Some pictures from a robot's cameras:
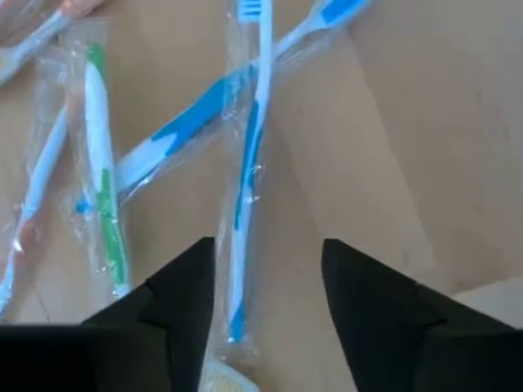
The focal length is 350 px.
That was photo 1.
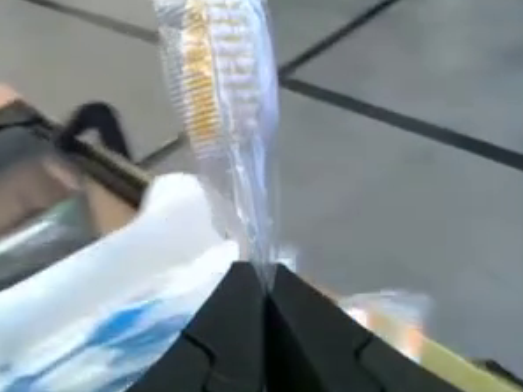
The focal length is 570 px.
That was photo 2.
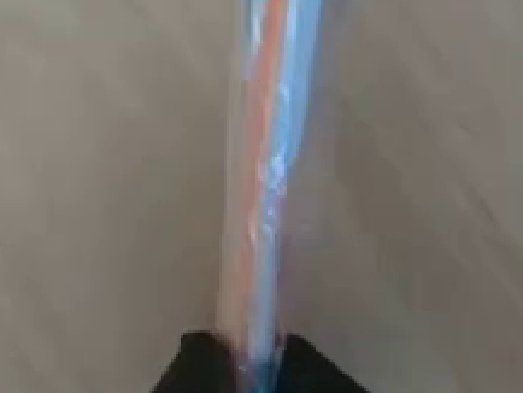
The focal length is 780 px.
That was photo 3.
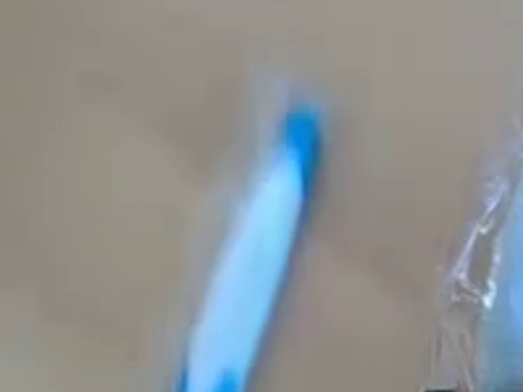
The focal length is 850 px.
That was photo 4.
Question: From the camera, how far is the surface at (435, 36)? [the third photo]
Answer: 10.6 cm

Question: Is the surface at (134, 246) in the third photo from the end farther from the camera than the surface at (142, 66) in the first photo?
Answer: yes

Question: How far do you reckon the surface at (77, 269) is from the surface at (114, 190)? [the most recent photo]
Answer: 2.0 cm

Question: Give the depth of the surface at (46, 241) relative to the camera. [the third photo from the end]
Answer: 39.9 cm

